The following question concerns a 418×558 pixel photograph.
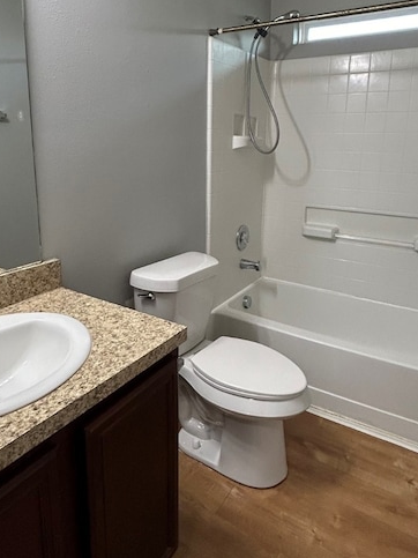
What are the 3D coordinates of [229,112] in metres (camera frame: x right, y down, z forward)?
(0.11, -0.90, 2.02)

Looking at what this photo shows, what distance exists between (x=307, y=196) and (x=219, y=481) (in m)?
1.65

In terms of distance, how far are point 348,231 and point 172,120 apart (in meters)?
1.36

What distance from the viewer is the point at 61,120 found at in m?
1.22

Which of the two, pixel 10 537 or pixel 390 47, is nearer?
pixel 10 537

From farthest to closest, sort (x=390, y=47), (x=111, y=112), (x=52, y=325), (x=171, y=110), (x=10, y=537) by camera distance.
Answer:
(x=390, y=47) → (x=171, y=110) → (x=111, y=112) → (x=52, y=325) → (x=10, y=537)

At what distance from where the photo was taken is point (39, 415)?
0.74 m

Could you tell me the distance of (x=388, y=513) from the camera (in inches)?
64.1

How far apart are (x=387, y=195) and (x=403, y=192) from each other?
87 mm

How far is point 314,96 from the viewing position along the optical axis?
7.60ft

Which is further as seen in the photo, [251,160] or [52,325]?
[251,160]

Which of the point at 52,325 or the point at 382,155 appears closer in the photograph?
the point at 52,325

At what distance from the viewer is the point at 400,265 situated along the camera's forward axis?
236cm

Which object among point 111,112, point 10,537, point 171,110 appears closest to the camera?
point 10,537

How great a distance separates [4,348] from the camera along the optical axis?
3.34ft

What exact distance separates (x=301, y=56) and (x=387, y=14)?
497 mm

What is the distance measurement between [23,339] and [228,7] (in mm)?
1808

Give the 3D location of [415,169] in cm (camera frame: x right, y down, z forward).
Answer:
(115, -63, 217)

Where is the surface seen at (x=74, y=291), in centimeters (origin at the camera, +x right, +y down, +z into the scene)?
(-45, 3, 134)

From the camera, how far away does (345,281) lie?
2.55 m

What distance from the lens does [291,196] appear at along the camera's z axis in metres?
2.56

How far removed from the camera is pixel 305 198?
8.29ft

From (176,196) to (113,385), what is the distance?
1.10 m
